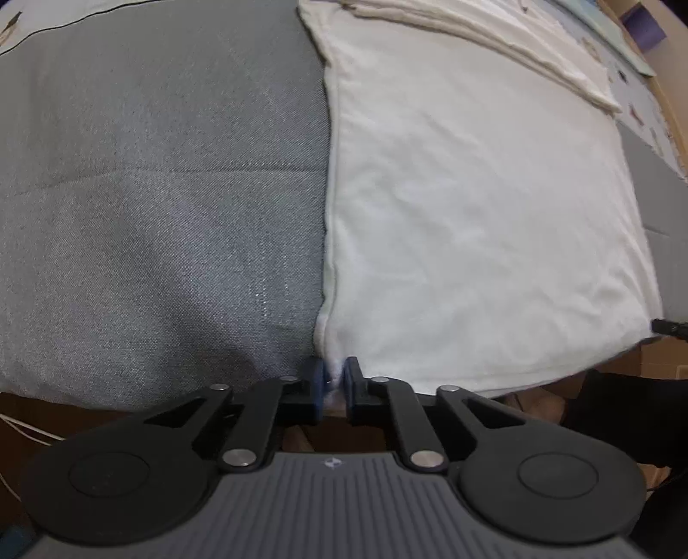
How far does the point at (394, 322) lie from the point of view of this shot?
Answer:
Approximately 7 in
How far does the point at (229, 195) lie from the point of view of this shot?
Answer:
Approximately 7 in
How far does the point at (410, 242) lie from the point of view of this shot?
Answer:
Approximately 7 in
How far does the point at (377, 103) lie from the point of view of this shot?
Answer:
Approximately 7 in
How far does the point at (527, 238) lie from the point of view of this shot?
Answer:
Approximately 8 in
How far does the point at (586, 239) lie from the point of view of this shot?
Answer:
Approximately 9 in
